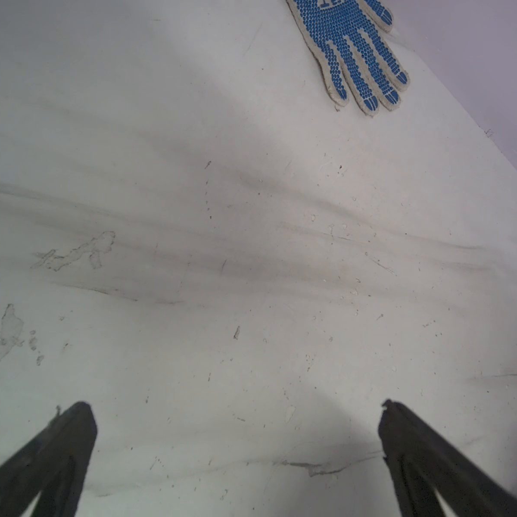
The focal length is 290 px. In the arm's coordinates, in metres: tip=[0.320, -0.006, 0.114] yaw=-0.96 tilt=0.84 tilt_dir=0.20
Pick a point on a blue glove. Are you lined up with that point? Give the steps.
Blue glove: at (339, 31)
Spot straight below the gripper: (179, 383)
Error right in the picture ≈ 0.146 m
Error up in the picture ≈ 0.317 m
Picture right, in the arm's axes = (cos(yaw), sin(yaw)) = (cos(-0.96), sin(-0.96)) = (0.574, -0.819)
Picture up, in the arm's axes = (-sin(yaw), cos(yaw)) = (0.819, 0.574)
Move = error right × picture right + error up × picture up = 0.146 × (0.574, -0.819) + 0.317 × (0.819, 0.574) = (0.343, 0.062) m
New position = tip + move = (0.320, -0.006) + (0.343, 0.062) = (0.663, 0.056) m
Length of the move = √(0.343² + 0.062²) = 0.349 m
Lined up (within 0.02 m)? 0.349 ≥ 0.02, so no
